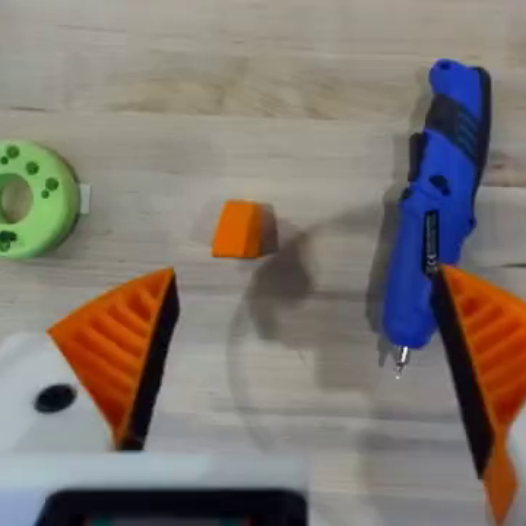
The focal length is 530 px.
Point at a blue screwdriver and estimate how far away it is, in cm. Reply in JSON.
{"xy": [444, 206], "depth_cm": 36.5}
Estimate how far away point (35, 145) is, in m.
0.397
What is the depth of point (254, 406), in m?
0.410
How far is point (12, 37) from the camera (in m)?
0.418
